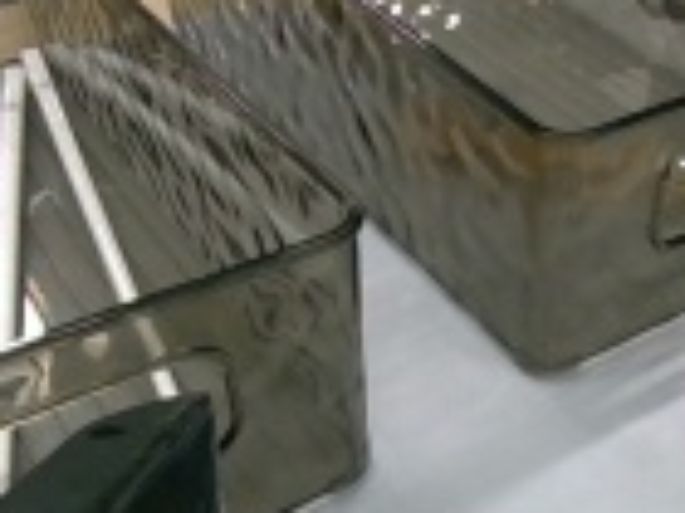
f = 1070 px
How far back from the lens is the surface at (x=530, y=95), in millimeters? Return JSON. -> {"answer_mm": 406}
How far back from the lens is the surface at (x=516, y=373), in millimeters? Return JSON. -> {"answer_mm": 288}
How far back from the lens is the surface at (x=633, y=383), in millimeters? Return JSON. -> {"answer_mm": 281}
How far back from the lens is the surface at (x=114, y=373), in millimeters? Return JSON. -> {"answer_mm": 205}
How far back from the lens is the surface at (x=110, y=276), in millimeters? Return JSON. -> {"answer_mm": 329}
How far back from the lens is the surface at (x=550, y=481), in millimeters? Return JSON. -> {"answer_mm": 256}
